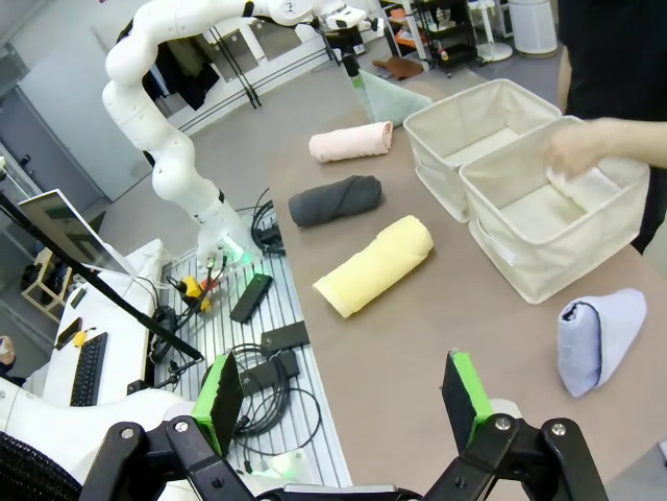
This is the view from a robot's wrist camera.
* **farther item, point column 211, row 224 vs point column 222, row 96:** point column 222, row 96
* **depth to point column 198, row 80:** 12.4 feet
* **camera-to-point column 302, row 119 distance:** 10.7 feet
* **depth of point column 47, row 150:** 10.9 feet
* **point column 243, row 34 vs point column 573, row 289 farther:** point column 243, row 34
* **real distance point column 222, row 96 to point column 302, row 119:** 4.9 feet
